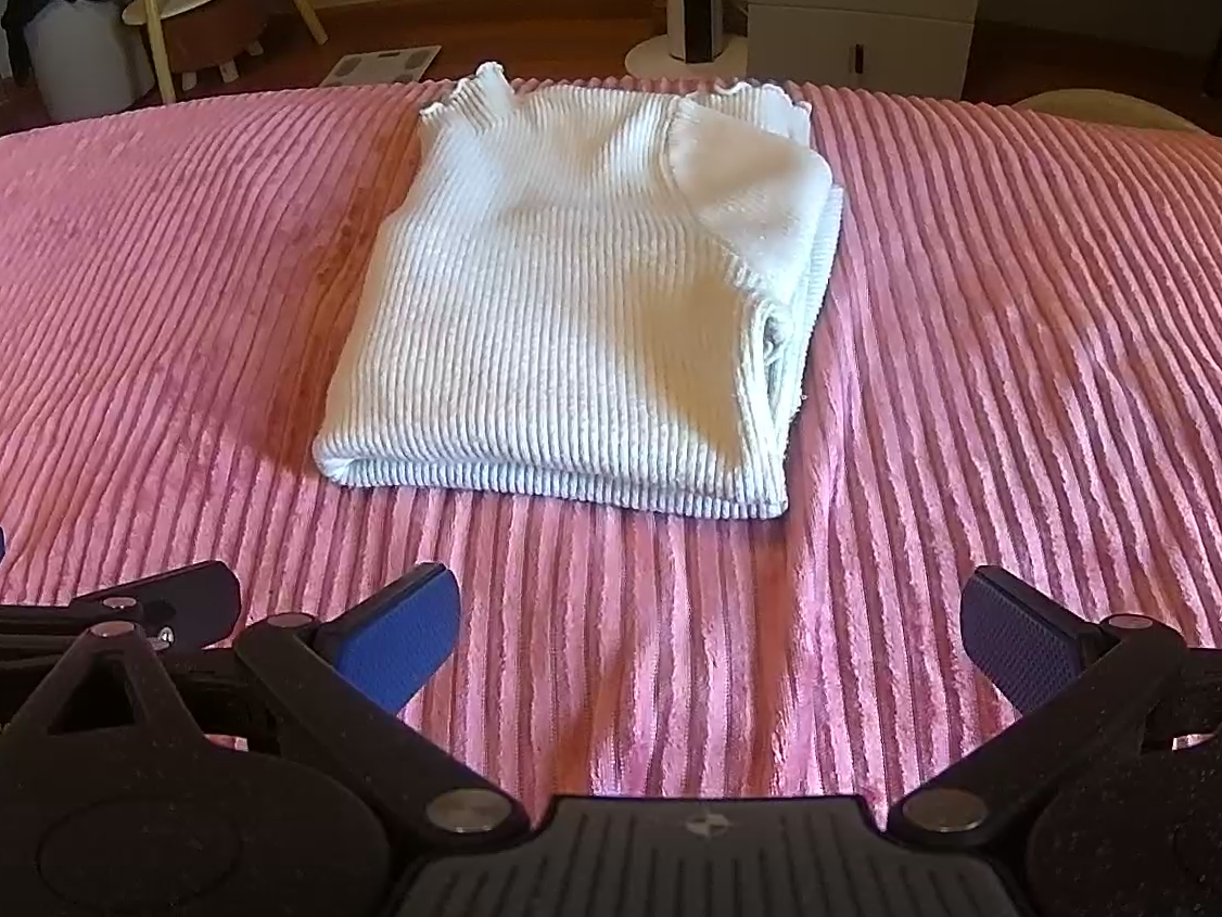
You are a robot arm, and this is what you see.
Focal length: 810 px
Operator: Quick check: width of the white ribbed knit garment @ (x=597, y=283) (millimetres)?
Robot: About 203 mm.
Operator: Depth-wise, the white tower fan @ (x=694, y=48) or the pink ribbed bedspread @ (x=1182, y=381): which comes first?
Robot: The pink ribbed bedspread is the nearer one.
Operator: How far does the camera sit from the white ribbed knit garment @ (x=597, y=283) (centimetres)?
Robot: Estimated at 33.9 cm.
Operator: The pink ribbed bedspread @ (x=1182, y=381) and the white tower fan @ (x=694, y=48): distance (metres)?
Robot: About 1.406 m.
